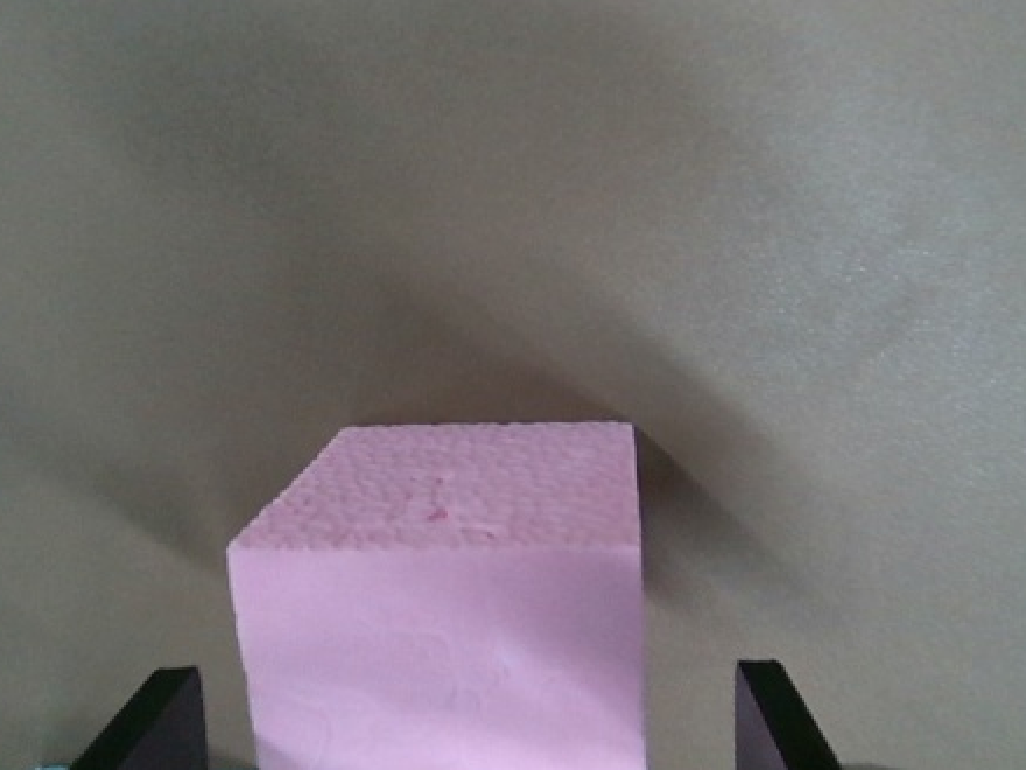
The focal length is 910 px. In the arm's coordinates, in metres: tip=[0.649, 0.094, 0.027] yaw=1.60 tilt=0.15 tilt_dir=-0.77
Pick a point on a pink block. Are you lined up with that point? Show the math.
Pink block: at (439, 591)
Spot straight below the gripper: (470, 680)
Gap right in the image: about 0.001 m
Gap up in the image: about 0.033 m
Image right, in the arm's axes = (cos(yaw), sin(yaw)) = (cos(1.60), sin(1.60)) = (-0.029, 1.000)
Image up, in the arm's axes = (-sin(yaw), cos(yaw)) = (-1.000, -0.029)
Move = gap right * image right + gap up * image up = 0.001 * (-0.029, 1.000) + 0.033 * (-1.000, -0.029) = (-0.033, 0.000) m
Target = tip + move = (0.649, 0.094) + (-0.033, 0.000) = (0.616, 0.094) m
Distance to move = sqrt((-0.033)^2 + 0.000^2) = 0.033 m
Lined up (within 0.02 m)? 0.033 >= 0.02, so no
